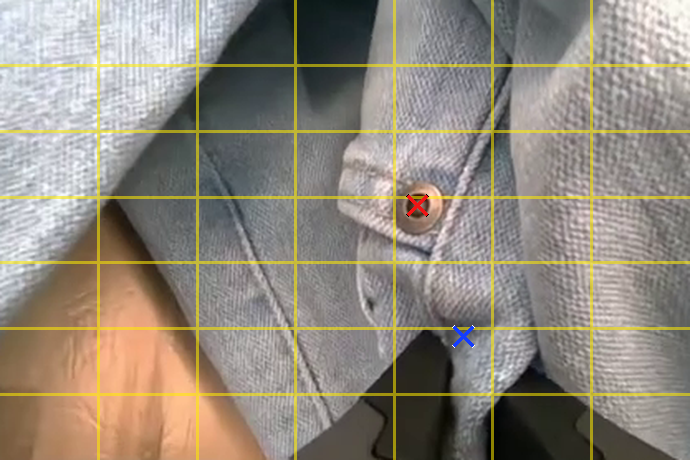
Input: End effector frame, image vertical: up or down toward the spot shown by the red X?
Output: Up
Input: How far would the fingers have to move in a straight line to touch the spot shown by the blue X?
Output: Around 2cm
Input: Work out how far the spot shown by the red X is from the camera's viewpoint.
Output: Around 10cm
